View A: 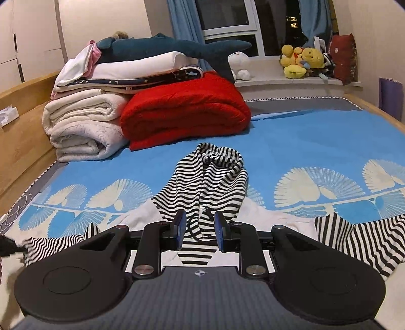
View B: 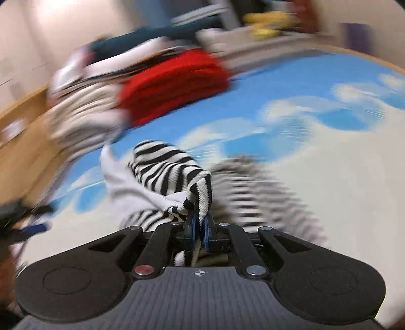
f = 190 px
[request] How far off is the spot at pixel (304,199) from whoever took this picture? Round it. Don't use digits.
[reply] Thirty centimetres
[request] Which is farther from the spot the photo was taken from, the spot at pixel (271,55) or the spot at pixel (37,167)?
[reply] The spot at pixel (271,55)
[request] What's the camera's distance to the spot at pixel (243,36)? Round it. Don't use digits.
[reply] One hundred twenty-one centimetres
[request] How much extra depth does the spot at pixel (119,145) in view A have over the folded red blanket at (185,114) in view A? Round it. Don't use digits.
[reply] Twelve centimetres
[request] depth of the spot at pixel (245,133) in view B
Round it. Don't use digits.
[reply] Fifty-four centimetres
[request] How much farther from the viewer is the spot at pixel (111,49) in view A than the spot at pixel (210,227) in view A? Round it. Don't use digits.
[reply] Forty centimetres
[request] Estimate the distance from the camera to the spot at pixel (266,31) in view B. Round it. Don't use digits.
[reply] One hundred seven centimetres
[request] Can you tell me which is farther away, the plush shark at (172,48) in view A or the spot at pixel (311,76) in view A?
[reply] The spot at pixel (311,76) in view A
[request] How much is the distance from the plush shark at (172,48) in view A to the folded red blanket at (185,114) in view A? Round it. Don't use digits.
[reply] Thirty-eight centimetres
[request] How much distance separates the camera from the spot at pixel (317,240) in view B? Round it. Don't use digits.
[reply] Twenty-three centimetres
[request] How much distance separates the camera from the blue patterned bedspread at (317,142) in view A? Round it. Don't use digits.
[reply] Sixty-two centimetres
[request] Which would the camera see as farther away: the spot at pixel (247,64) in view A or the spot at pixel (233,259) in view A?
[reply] The spot at pixel (247,64) in view A
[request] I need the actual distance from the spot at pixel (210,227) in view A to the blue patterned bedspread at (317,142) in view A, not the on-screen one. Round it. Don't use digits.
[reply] Fifty-two centimetres
